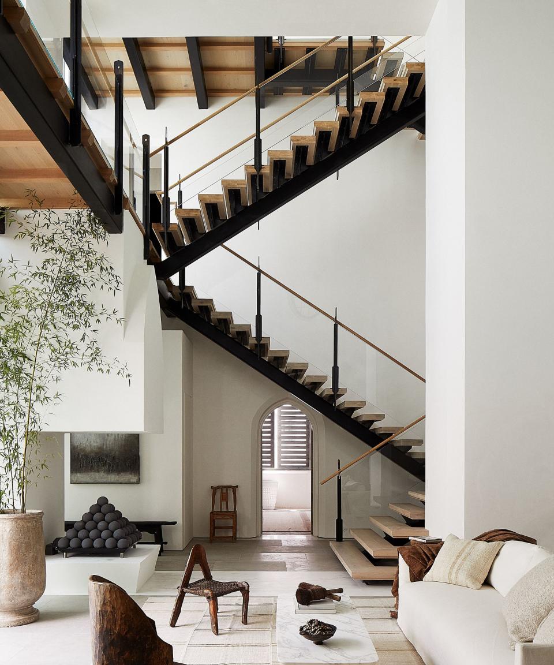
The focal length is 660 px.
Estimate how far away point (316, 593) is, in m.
4.363
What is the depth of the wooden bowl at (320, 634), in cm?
361.9
